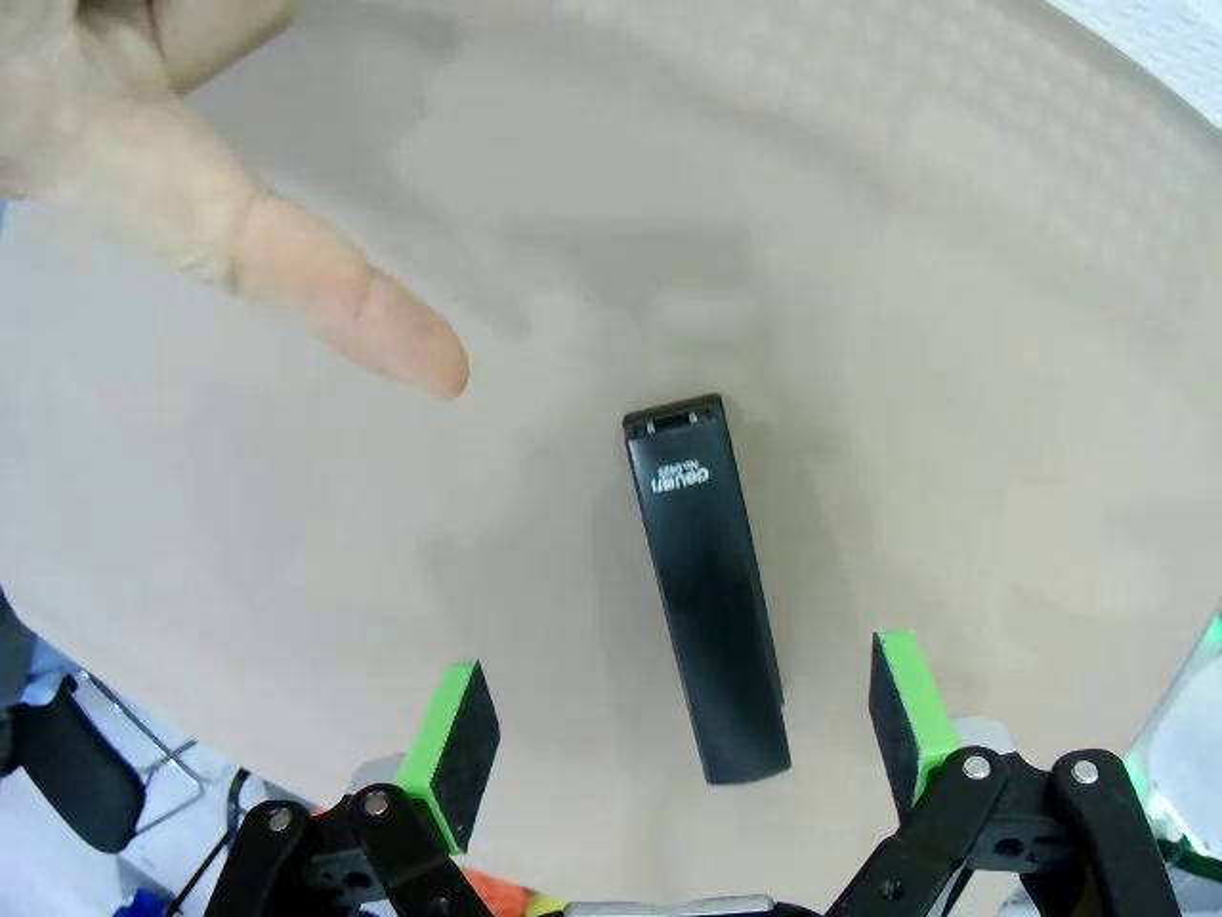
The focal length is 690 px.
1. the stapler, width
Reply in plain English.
That'd be about 28 mm.
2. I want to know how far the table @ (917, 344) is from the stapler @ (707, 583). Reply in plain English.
That's roughly 106 mm.
